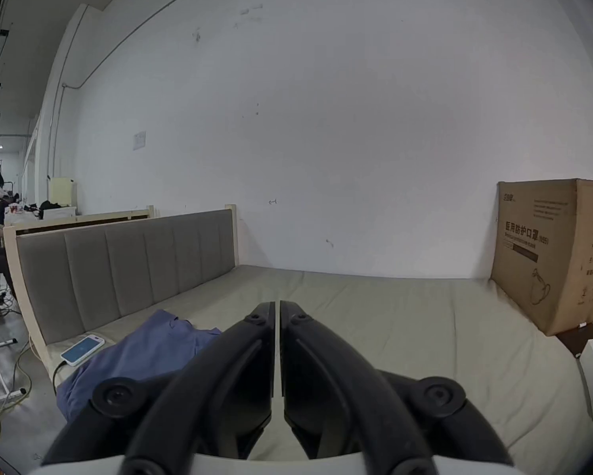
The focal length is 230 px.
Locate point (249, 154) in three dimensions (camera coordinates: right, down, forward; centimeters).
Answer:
(-28.3, -49.8, 127.1)

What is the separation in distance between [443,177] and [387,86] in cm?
54.5

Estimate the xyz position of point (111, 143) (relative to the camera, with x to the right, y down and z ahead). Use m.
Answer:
(-2.079, -1.010, 1.802)

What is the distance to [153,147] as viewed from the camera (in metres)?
1.547

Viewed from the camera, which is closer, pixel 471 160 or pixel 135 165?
pixel 471 160

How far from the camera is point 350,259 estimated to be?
1.188 meters

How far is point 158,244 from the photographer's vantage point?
0.816m

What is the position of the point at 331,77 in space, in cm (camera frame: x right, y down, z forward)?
(21.2, -86.8, 101.8)

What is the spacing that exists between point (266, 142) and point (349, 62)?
0.678 m

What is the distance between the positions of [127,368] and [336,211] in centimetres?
109.8

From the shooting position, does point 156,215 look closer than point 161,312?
No

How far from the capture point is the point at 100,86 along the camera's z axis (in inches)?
71.93

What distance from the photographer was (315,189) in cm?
118.2

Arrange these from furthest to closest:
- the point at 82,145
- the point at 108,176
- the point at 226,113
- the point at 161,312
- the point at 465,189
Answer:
the point at 82,145 > the point at 108,176 > the point at 226,113 > the point at 465,189 > the point at 161,312

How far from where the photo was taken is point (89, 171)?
212.2 centimetres

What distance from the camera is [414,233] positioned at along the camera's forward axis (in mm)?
1052

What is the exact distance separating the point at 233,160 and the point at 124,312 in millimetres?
1054

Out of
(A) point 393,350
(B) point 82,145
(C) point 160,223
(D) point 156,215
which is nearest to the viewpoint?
(A) point 393,350

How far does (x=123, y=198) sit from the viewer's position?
6.012 feet

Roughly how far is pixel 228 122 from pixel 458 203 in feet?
4.696

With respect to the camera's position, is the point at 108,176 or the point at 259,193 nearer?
the point at 259,193

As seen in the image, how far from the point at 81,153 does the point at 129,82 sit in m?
1.707

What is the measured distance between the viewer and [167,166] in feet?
4.990
